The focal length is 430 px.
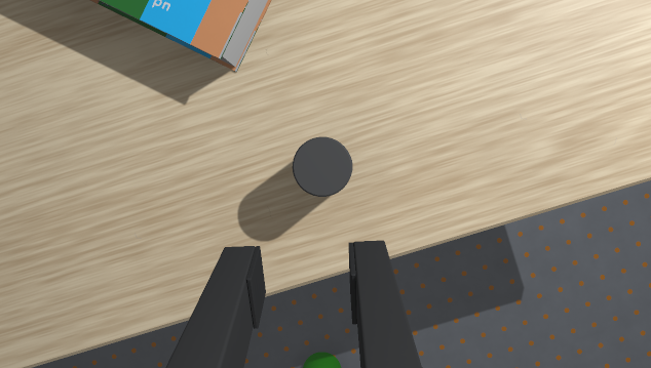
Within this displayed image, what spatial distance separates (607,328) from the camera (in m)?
0.963

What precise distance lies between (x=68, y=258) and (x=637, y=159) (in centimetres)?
31.1

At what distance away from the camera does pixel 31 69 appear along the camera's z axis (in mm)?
243

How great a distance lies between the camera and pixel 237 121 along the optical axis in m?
0.236

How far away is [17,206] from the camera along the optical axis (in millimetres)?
247

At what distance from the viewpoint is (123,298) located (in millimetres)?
245

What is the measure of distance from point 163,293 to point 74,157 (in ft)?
0.293

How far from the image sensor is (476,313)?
0.982 metres

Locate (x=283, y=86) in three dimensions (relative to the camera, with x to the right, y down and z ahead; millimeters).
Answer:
(-22, -53, 233)

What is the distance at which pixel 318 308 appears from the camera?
1.006 meters

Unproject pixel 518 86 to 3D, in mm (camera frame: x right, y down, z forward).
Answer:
(103, -52, 225)

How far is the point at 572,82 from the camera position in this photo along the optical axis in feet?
0.731
